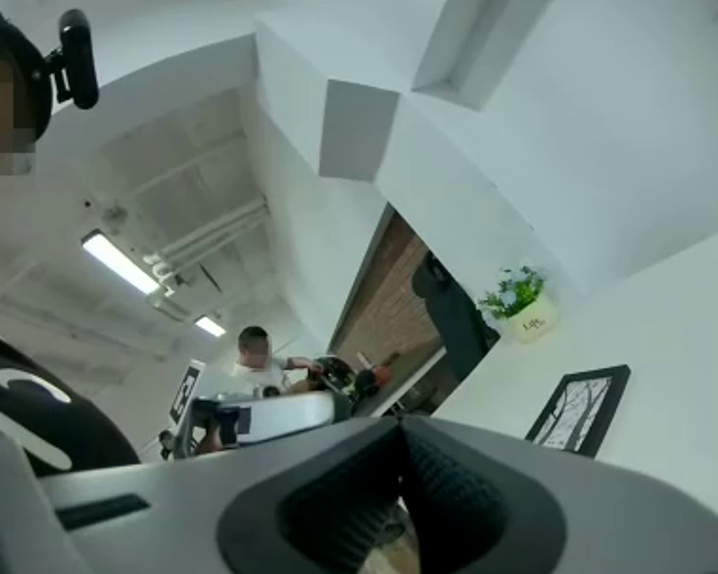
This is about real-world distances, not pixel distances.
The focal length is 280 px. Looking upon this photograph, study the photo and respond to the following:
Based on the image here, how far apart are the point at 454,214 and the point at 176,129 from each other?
2238 mm

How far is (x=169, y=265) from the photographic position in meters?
2.567

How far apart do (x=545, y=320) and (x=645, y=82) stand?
554 millimetres

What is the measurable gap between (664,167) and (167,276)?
11.261 ft

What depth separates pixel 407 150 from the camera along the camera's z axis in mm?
772

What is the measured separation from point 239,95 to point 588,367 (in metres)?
2.559

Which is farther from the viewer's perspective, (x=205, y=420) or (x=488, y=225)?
(x=488, y=225)

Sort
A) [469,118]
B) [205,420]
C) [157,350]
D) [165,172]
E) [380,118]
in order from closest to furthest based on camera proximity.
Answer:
[205,420] < [469,118] < [380,118] < [165,172] < [157,350]

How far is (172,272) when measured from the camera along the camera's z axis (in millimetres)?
2703

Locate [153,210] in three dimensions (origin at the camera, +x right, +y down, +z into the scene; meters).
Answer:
(-1.949, -0.698, 2.435)

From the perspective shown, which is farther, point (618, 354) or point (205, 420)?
point (618, 354)

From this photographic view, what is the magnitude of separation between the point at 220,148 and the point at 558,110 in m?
2.541

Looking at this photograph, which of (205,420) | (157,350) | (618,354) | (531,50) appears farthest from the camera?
(157,350)

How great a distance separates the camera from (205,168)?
7.895 ft

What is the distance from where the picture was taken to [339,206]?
5.043 ft

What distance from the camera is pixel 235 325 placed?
17.318 feet

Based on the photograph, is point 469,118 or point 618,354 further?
point 469,118

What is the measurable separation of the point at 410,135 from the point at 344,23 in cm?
43.5

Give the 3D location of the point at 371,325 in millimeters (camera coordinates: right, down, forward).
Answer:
(112, 368, 2698)

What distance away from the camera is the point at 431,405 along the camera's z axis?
1.295 meters

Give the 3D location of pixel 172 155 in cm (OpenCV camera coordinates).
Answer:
(-153.8, -103.7, 205.8)

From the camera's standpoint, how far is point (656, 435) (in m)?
0.156

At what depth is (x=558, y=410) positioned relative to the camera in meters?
0.304
